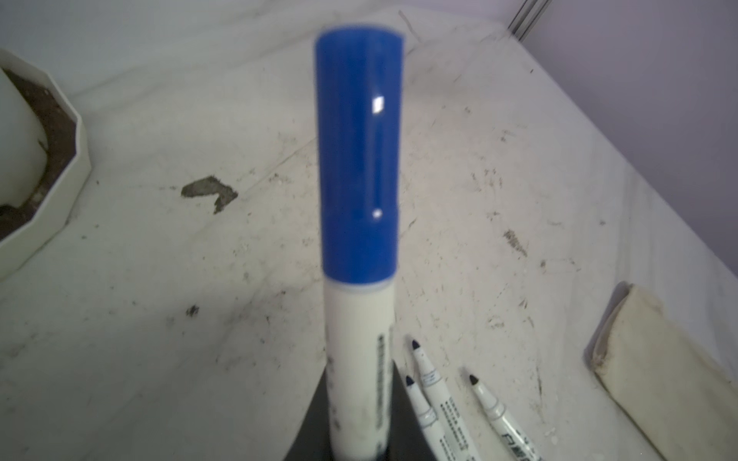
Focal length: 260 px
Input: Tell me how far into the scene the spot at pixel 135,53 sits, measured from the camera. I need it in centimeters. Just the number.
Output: 20.5
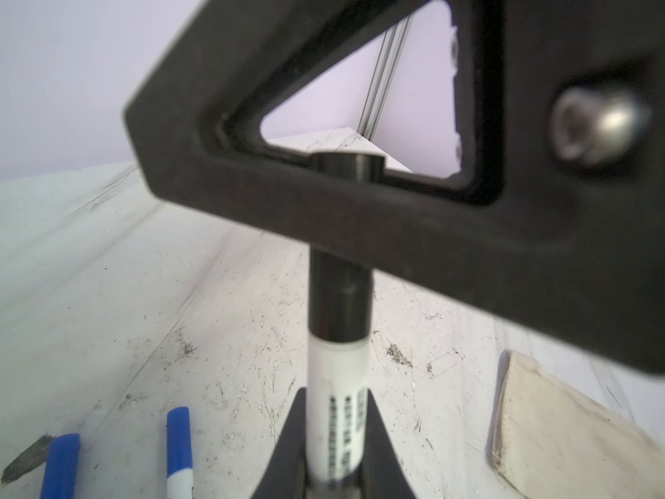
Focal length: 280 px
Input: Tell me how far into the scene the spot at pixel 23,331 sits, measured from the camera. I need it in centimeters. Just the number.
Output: 20.7
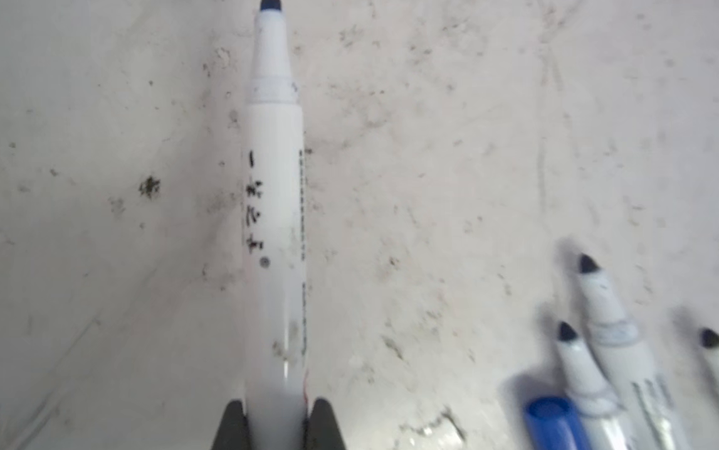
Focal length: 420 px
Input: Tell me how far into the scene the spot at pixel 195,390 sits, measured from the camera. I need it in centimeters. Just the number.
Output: 11.7
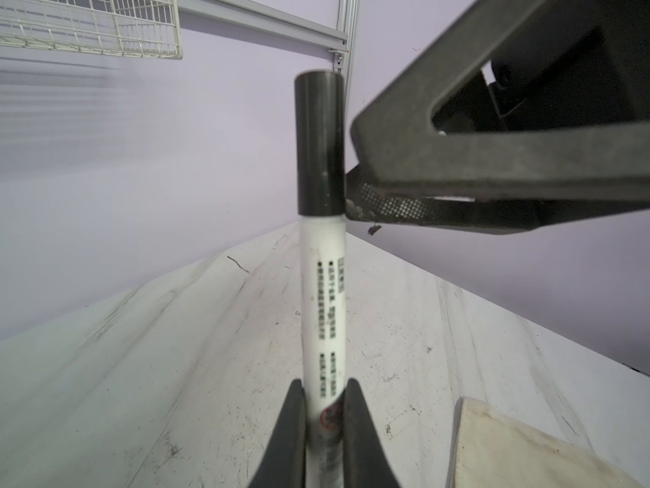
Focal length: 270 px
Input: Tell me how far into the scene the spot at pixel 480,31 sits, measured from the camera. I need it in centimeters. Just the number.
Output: 5.3
